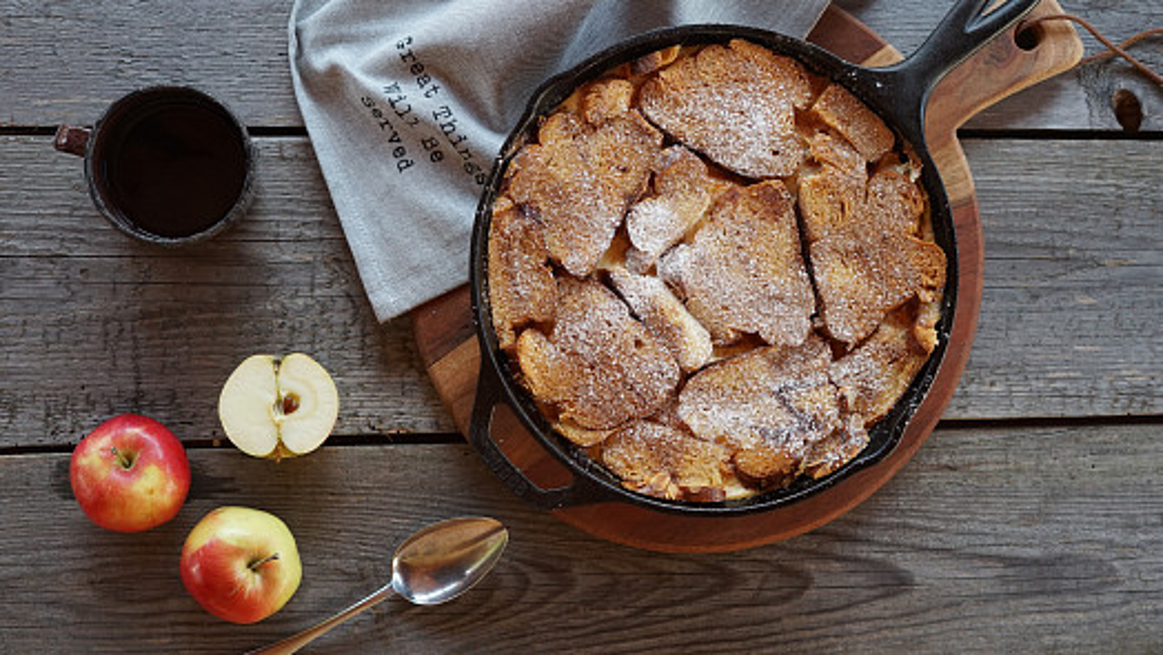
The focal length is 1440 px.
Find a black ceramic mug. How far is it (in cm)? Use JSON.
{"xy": [165, 165], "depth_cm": 87.3}
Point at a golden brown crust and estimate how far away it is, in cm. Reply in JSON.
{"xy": [715, 271], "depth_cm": 83.9}
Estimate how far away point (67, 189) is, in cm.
91.0
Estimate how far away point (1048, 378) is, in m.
0.936
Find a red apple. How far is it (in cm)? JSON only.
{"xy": [129, 474], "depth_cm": 85.6}
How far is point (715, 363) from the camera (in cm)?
84.2
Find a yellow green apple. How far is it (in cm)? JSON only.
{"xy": [240, 565], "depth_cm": 85.6}
